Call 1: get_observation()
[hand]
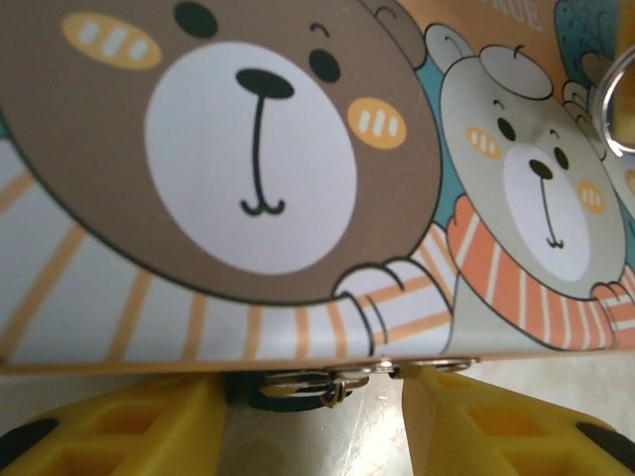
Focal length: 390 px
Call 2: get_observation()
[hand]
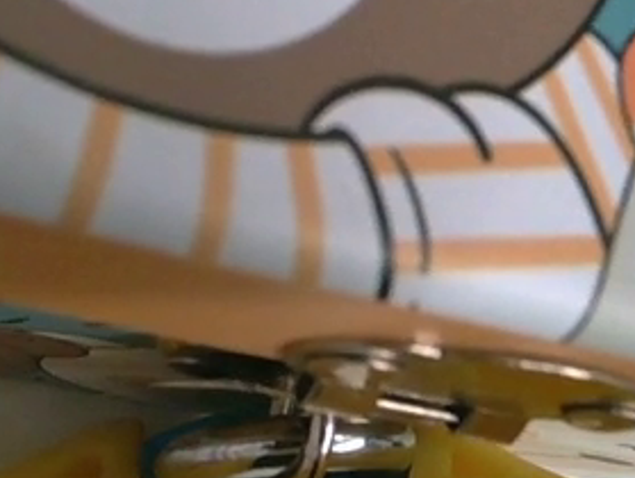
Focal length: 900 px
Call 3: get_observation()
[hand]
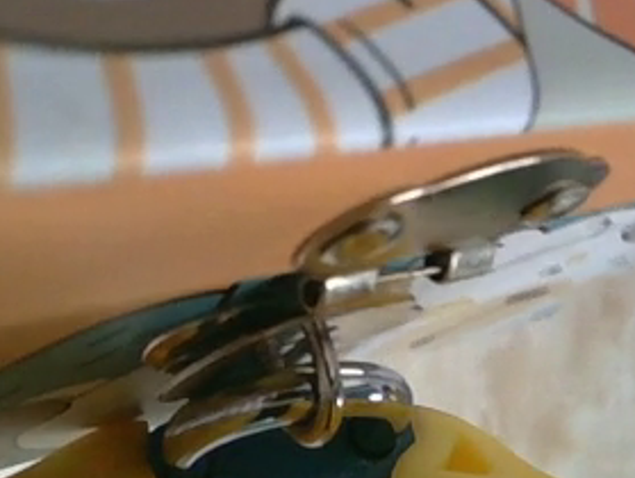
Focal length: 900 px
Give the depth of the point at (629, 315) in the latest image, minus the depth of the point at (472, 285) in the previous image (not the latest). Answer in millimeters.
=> 336 millimetres
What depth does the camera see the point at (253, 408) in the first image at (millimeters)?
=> 101 millimetres
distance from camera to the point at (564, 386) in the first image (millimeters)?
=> 160 millimetres
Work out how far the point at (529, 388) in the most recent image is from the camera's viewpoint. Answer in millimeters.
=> 319 millimetres
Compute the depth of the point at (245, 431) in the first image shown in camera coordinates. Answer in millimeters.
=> 99 millimetres
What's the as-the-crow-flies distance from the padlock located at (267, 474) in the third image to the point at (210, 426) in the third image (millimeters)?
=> 8 millimetres
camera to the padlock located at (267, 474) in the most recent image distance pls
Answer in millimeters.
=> 82 millimetres
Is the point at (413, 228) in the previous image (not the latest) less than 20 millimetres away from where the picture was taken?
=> no
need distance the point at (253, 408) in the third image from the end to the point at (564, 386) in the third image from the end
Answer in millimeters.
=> 135 millimetres
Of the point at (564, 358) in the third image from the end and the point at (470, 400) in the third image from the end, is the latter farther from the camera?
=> no
